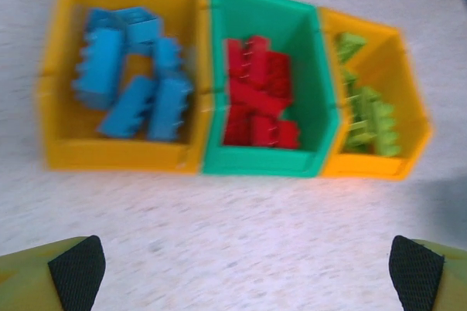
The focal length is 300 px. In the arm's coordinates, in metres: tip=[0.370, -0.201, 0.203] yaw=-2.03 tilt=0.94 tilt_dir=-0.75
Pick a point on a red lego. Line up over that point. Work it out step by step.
Red lego: at (288, 130)
Where the gripper would land: (165, 265)
Gap right in the picture: about 0.103 m
Gap up in the picture: about 0.129 m
Picture right, in the arm's axes = (cos(yaw), sin(yaw)) = (cos(-2.03), sin(-2.03)) = (-0.443, -0.896)
Picture up, in the arm's axes = (-sin(yaw), cos(yaw)) = (0.896, -0.443)
Move = gap right * picture right + gap up * picture up = 0.103 * (-0.443, -0.896) + 0.129 * (0.896, -0.443) = (0.070, -0.149) m
New position = tip + move = (0.370, -0.201) + (0.070, -0.149) = (0.440, -0.350) m
Distance to move = sqrt(0.070^2 + (-0.149)^2) = 0.165 m
Lined up before moving (within 0.02 m)? 0.165 >= 0.02, so no
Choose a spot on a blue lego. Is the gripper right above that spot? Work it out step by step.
Blue lego: at (123, 121)
Where the gripper would land: (165, 265)
Gap right in the picture: about -0.053 m
Gap up in the picture: about 0.112 m
Picture right, in the arm's axes = (cos(yaw), sin(yaw)) = (cos(-2.03), sin(-2.03)) = (-0.443, -0.896)
Picture up, in the arm's axes = (-sin(yaw), cos(yaw)) = (0.896, -0.443)
Move = gap right * picture right + gap up * picture up = -0.053 * (-0.443, -0.896) + 0.112 * (0.896, -0.443) = (0.124, -0.002) m
New position = tip + move = (0.370, -0.201) + (0.124, -0.002) = (0.494, -0.203) m
Distance to move = sqrt(0.124^2 + (-0.002)^2) = 0.124 m
Lined up (within 0.02 m)? 0.124 >= 0.02, so no
